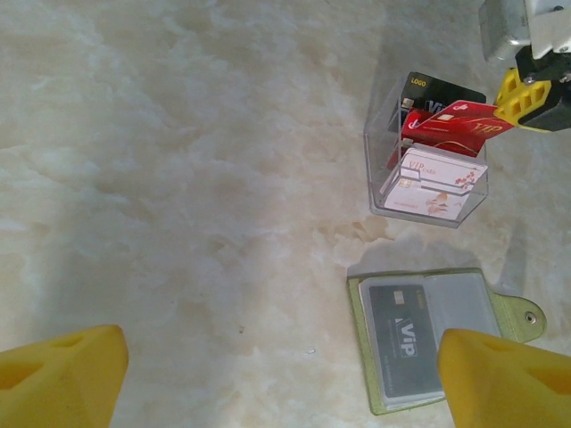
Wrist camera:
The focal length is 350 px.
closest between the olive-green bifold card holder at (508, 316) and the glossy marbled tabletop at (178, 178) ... The glossy marbled tabletop
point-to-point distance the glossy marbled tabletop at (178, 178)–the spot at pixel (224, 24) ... 0.192 meters
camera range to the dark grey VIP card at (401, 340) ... 0.285 meters
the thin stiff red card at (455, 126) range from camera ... 0.311 meters
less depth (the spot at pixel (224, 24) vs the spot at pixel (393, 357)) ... The spot at pixel (393, 357)
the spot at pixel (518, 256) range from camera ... 0.382 meters
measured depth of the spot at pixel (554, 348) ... 0.349 meters
